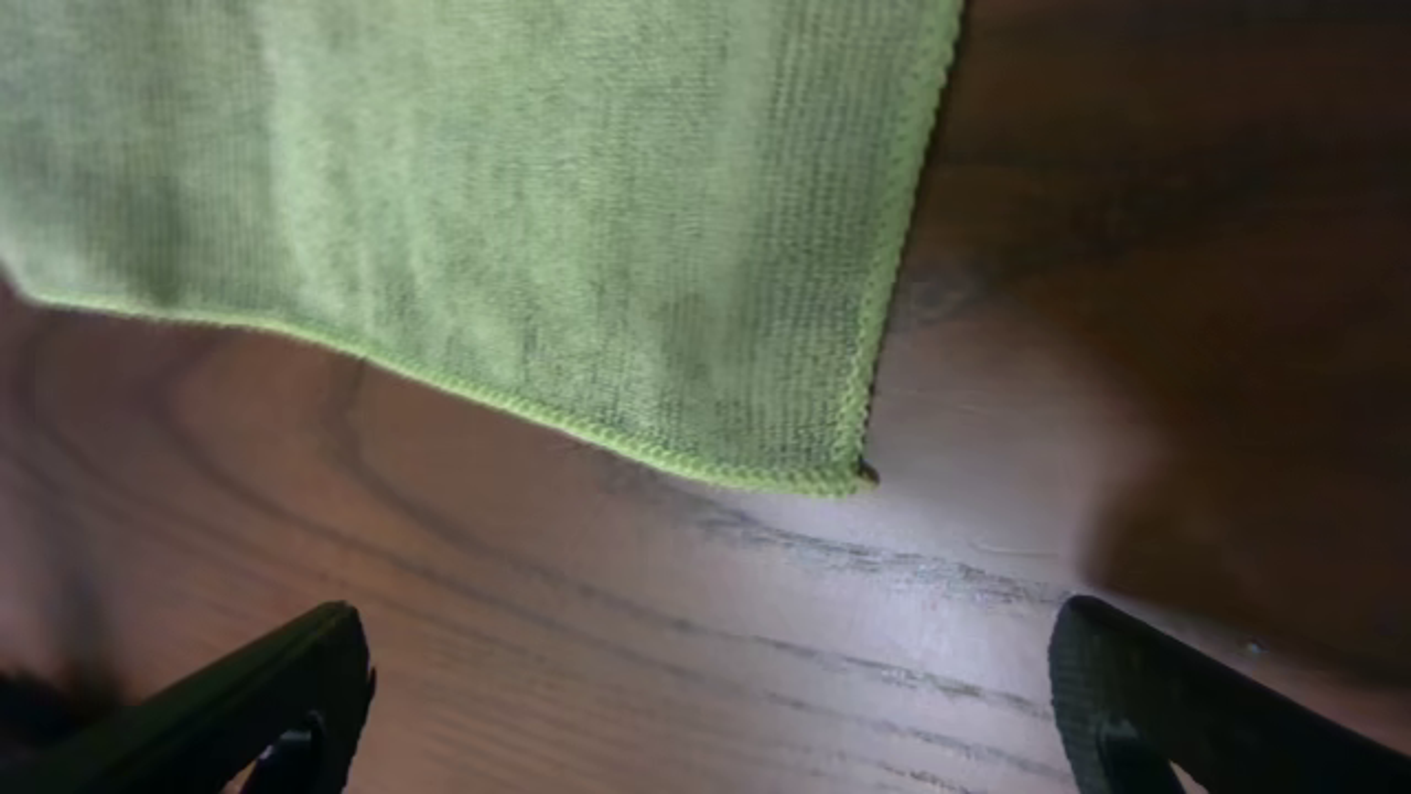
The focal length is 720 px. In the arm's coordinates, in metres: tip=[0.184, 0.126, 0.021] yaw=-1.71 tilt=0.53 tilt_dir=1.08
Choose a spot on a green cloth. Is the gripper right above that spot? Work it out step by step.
Green cloth: at (556, 199)
Going straight down, the gripper lands at: (800, 547)
Error right in the picture ≈ -0.049 m
Error up in the picture ≈ 0.059 m
Picture right, in the arm's axes = (cos(yaw), sin(yaw)) = (cos(-1.71), sin(-1.71)) = (-0.139, -0.990)
Picture up, in the arm's axes = (-sin(yaw), cos(yaw)) = (0.990, -0.139)
Move = error right · picture right + error up · picture up = -0.049 · (-0.139, -0.990) + 0.059 · (0.990, -0.139) = (0.065, 0.040) m
Goal = tip + move = (0.184, 0.126) + (0.065, 0.040) = (0.249, 0.166) m
Distance to move = √(0.065² + 0.040²) = 0.076 m
Lined up (within 0.02 m)? 0.076 ≥ 0.02, so no
